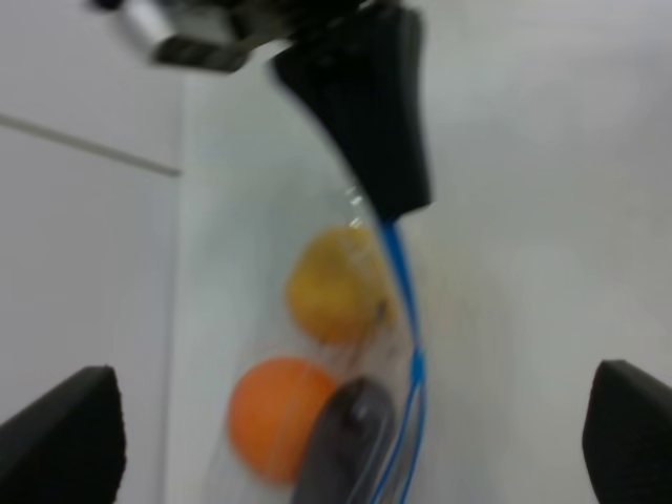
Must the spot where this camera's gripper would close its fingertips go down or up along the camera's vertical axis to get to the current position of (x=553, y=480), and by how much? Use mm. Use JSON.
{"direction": "down", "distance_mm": 78}

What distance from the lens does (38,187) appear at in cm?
43.6

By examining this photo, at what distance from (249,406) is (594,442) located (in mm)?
261

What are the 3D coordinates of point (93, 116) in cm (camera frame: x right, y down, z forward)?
(-18.7, -10.5, 48.4)

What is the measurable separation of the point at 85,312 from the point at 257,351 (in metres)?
0.12

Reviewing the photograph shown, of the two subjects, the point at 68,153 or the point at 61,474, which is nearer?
the point at 61,474

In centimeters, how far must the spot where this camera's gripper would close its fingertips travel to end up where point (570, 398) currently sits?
22.2

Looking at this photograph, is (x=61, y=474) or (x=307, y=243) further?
(x=307, y=243)

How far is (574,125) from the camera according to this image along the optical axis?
0.34 m

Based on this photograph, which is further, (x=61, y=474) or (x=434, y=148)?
(x=434, y=148)

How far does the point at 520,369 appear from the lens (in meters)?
0.33

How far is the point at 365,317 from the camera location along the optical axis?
1.182 ft

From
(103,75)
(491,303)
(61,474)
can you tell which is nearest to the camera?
(61,474)

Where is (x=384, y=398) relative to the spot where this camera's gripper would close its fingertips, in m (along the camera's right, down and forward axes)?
(0.018, 0.041, 0.194)

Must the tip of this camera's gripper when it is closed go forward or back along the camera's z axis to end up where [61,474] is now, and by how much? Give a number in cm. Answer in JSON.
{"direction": "back", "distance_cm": 2.4}

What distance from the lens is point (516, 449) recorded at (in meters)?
0.32

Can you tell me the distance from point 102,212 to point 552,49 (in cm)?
32.4

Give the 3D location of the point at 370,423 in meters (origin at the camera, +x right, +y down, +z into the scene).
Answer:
(0.014, 0.081, 0.308)

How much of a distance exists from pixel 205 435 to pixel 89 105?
26.0cm

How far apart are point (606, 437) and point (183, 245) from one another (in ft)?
1.40

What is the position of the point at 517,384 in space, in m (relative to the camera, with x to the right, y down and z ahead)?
(0.090, 0.066, 0.330)

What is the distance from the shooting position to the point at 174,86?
1.804 ft

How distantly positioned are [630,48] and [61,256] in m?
0.37

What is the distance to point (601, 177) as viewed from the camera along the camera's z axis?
324 mm

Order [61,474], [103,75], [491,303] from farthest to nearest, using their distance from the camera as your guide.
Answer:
[103,75] > [491,303] > [61,474]

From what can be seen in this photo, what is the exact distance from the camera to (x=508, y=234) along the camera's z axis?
1.145 ft

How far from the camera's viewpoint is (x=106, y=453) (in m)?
0.12
